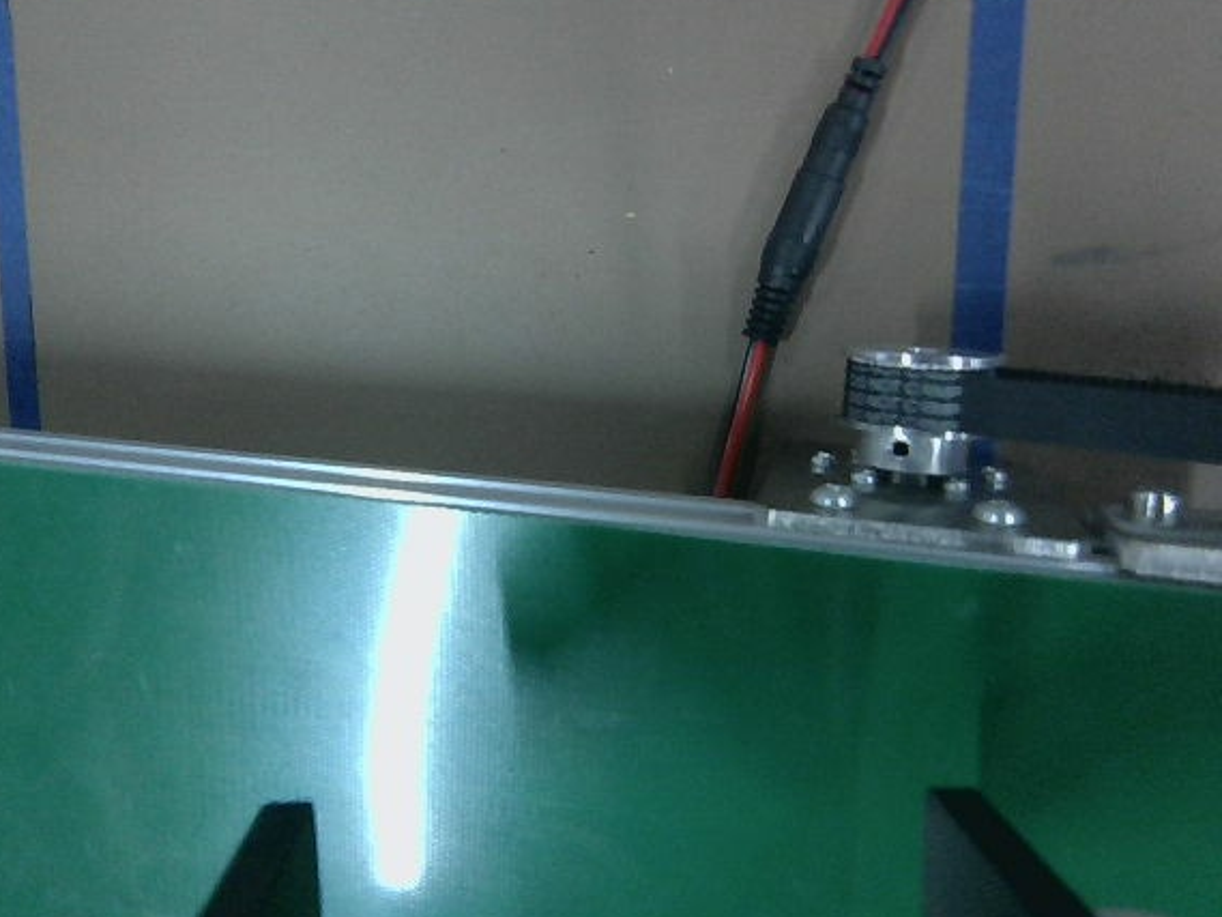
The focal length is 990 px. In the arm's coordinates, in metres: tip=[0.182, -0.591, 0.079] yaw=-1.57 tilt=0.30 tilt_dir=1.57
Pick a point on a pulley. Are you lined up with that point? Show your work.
Pulley: pixel (924, 396)
Going straight down, the gripper lands at: (631, 782)
Error right in the picture ≈ 0.048 m
Error up in the picture ≈ 0.066 m
Picture right, in the arm's axes = (cos(yaw), sin(yaw)) = (cos(-1.57), sin(-1.57)) = (0.001, -1.000)
Picture up, in the arm's axes = (-sin(yaw), cos(yaw)) = (1.000, 0.001)
Move = error right * picture right + error up * picture up = 0.048 * (0.001, -1.000) + 0.066 * (1.000, 0.001) = (0.066, -0.048) m
Goal = tip + move = (0.182, -0.591) + (0.066, -0.048) = (0.248, -0.639) m
Length of the move = sqrt(0.066^2 + (-0.048)^2) = 0.082 m
Lined up (within 0.02 m)? 0.082 >= 0.02, so no
